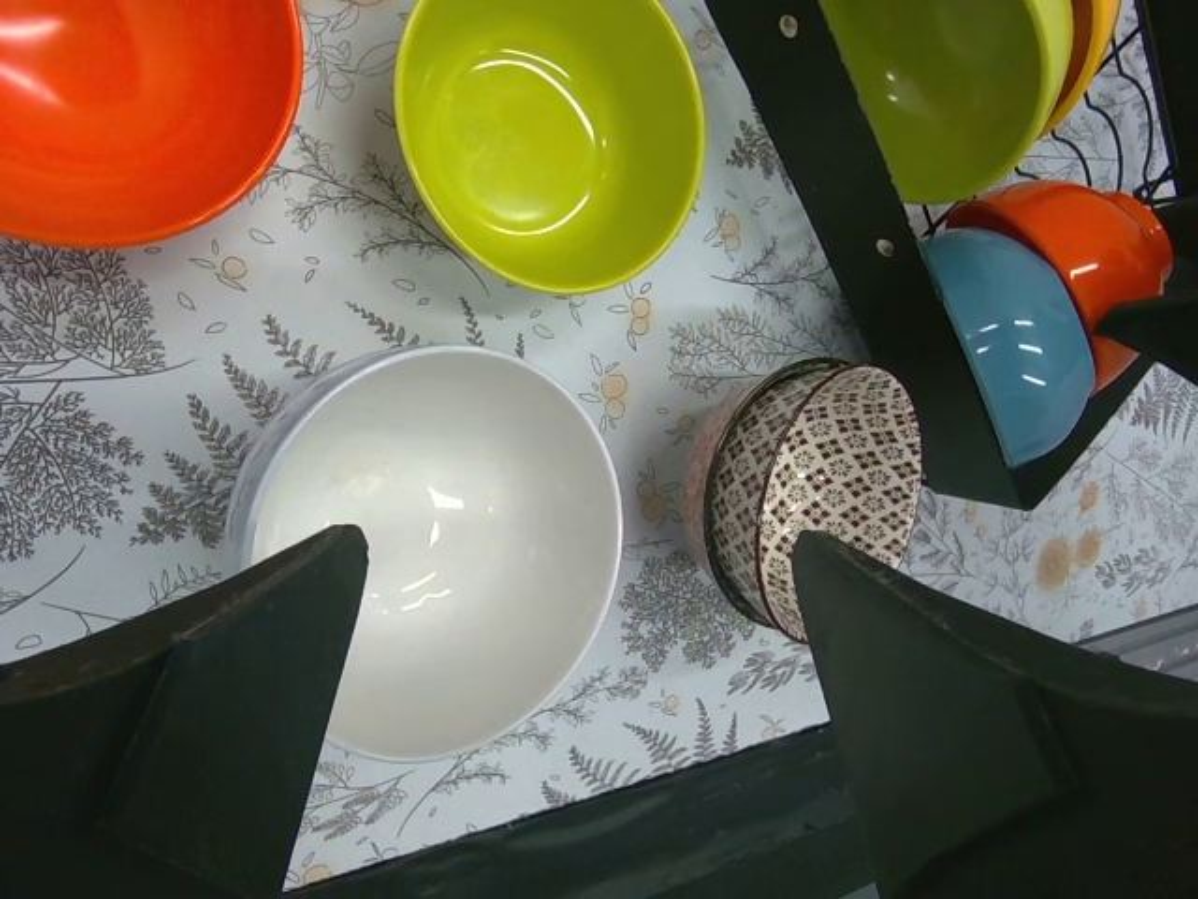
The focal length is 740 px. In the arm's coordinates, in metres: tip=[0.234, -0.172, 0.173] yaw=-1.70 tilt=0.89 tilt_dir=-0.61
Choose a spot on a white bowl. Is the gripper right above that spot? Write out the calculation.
White bowl: at (472, 469)
Where the gripper would land: (411, 472)
Error right in the image ≈ 0.020 m
Error up in the image ≈ 0.001 m
Image right, in the arm's axes = (cos(yaw), sin(yaw)) = (cos(-1.70), sin(-1.70)) = (-0.129, -0.992)
Image up, in the arm's axes = (-sin(yaw), cos(yaw)) = (0.992, -0.129)
Move = error right × image right + error up × image up = 0.020 × (-0.129, -0.992) + 0.001 × (0.992, -0.129) = (-0.002, -0.020) m
Goal = tip + move = (0.234, -0.172) + (-0.002, -0.020) = (0.232, -0.192) m
Length of the move = √((-0.002)² + (-0.020)²) = 0.02010 m
Lined up (within 0.02 m)? 0.02010 ≥ 0.02, so no
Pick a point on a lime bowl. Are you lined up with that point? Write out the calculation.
Lime bowl: at (551, 113)
Where the gripper would land: (411, 472)
Error right in the image ≈ 0.062 m
Error up in the image ≈ 0.132 m
Image right, in the arm's axes = (cos(yaw), sin(yaw)) = (cos(-1.70), sin(-1.70)) = (-0.129, -0.992)
Image up, in the arm's axes = (-sin(yaw), cos(yaw)) = (0.992, -0.129)
Move = error right × image right + error up × image up = 0.062 × (-0.129, -0.992) + 0.132 × (0.992, -0.129) = (0.123, -0.079) m
Goal = tip + move = (0.234, -0.172) + (0.123, -0.079) = (0.357, -0.251) m
Length of the move = √(0.123² + (-0.079)²) = 0.146 m
Lined up (within 0.02 m)? 0.146 ≥ 0.02, so no
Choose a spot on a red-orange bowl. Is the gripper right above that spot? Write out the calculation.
Red-orange bowl: at (1105, 242)
Where the gripper would land: (411, 472)
Error right in the image ≈ 0.285 m
Error up in the image ≈ 0.090 m
Image right, in the arm's axes = (cos(yaw), sin(yaw)) = (cos(-1.70), sin(-1.70)) = (-0.129, -0.992)
Image up, in the arm's axes = (-sin(yaw), cos(yaw)) = (0.992, -0.129)
Move = error right × image right + error up × image up = 0.285 × (-0.129, -0.992) + 0.090 × (0.992, -0.129) = (0.053, -0.294) m
Goal = tip + move = (0.234, -0.172) + (0.053, -0.294) = (0.287, -0.466) m
Length of the move = √(0.053² + (-0.294)²) = 0.299 m
Lined up (within 0.02 m)? 0.299 ≥ 0.02, so no
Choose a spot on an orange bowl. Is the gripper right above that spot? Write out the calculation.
Orange bowl: at (146, 111)
Where the gripper would land: (411, 472)
Error right in the image ≈ -0.073 m
Error up in the image ≈ 0.110 m
Image right, in the arm's axes = (cos(yaw), sin(yaw)) = (cos(-1.70), sin(-1.70)) = (-0.129, -0.992)
Image up, in the arm's axes = (-sin(yaw), cos(yaw)) = (0.992, -0.129)
Move = error right × image right + error up × image up = -0.073 × (-0.129, -0.992) + 0.110 × (0.992, -0.129) = (0.119, 0.058) m
Goal = tip + move = (0.234, -0.172) + (0.119, 0.058) = (0.353, -0.114) m
Length of the move = √(0.119² + 0.058²) = 0.132 m
Lined up (within 0.02 m)? 0.132 ≥ 0.02, so no
